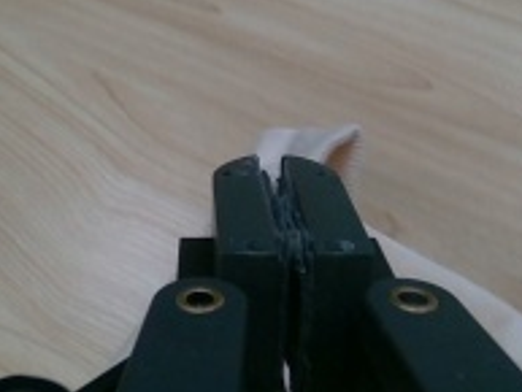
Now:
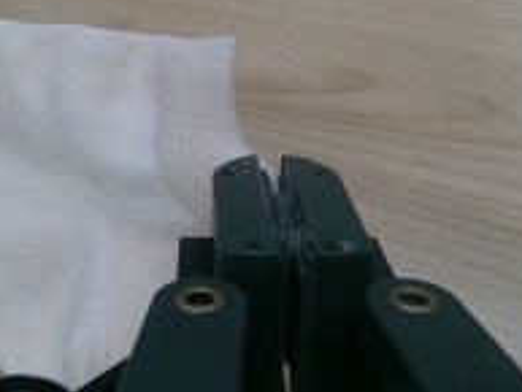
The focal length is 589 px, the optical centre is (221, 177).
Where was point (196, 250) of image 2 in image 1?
on the gripper
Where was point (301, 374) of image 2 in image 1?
on the gripper
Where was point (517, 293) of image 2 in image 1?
out of view
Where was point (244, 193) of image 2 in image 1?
on the gripper
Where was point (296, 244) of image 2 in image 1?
on the gripper
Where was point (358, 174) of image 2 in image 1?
out of view
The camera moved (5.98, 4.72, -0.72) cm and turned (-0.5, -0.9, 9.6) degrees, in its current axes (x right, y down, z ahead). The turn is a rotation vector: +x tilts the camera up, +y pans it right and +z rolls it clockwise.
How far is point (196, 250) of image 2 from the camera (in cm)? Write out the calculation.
Match in image 1: it moves with the camera, so can't triangulate
Estimated depth ≈ 9.1 cm
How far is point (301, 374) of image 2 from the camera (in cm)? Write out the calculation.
Match in image 1: it moves with the camera, so can't triangulate
Estimated depth ≈ 8.2 cm
